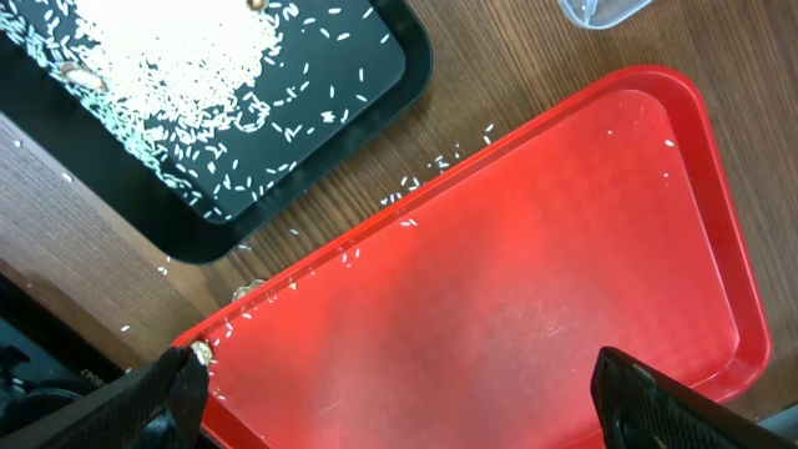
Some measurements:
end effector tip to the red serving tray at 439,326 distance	215 millimetres
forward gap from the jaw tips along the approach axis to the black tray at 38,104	153 millimetres
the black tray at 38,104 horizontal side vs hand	left
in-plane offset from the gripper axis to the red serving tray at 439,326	right: 30 millimetres, down: 130 millimetres
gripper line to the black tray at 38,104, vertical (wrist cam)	up: 36 millimetres
